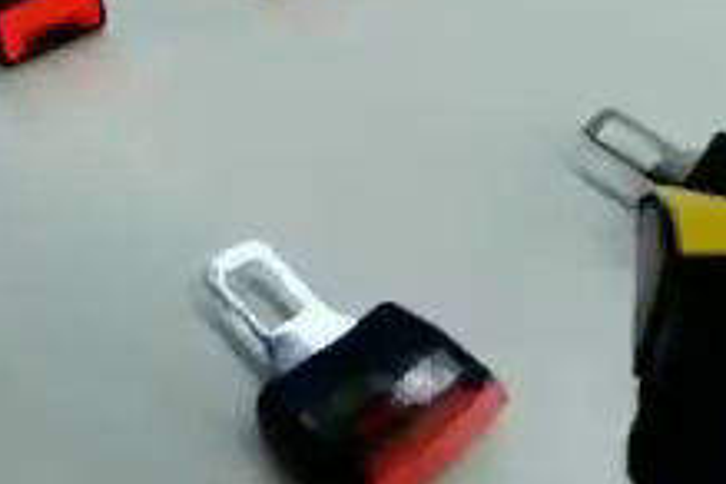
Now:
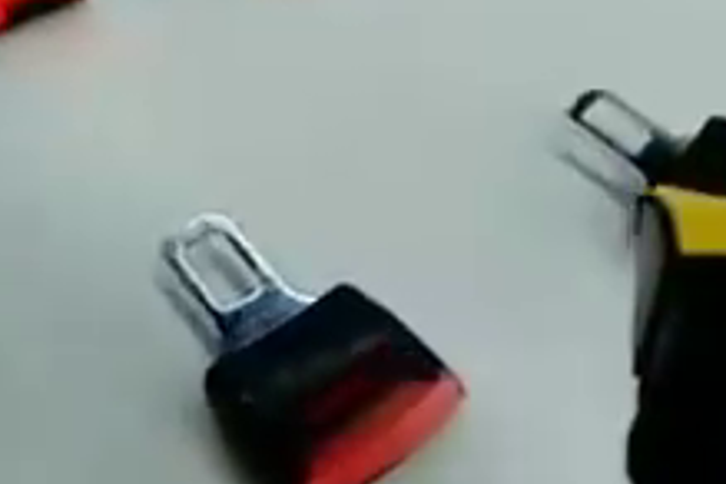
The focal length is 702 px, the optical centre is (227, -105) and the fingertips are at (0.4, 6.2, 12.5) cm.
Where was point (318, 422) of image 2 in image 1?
[371, 436]
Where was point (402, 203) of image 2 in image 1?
[428, 223]
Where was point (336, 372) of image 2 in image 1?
[388, 388]
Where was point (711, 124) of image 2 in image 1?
[717, 138]
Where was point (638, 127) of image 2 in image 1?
[650, 144]
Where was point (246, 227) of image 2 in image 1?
[282, 252]
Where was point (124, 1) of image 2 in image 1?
[139, 32]
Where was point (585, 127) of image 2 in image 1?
[599, 145]
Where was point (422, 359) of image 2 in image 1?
[469, 369]
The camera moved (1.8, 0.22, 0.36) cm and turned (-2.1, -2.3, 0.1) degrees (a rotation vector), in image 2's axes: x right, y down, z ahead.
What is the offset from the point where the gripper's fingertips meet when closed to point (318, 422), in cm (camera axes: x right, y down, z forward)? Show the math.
Match in image 1: (371, 436)
Lens distortion: too large to triangulate
Depth ≈ 12.1 cm
Right of the camera ≈ 2.0 cm
Down from the camera ≈ 11.6 cm
Offset = (right, down, depth) − fingertips = (2.0, 11.6, 12.1) − (0.4, 6.2, 12.5) = (1.6, 5.4, -0.4) cm
Is that point where the fingertips would close? no
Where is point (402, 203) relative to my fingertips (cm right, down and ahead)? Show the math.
Match in image 1: (428, 223)
Lens distortion: too large to triangulate
Depth ≈ 19.9 cm
Right of the camera ≈ 5.5 cm
Down from the camera ≈ 9.6 cm
Offset = (right, down, depth) − fingertips = (5.5, 9.6, 19.9) − (0.4, 6.2, 12.5) = (5.1, 3.4, 7.4) cm
Is that point where the fingertips would close? no
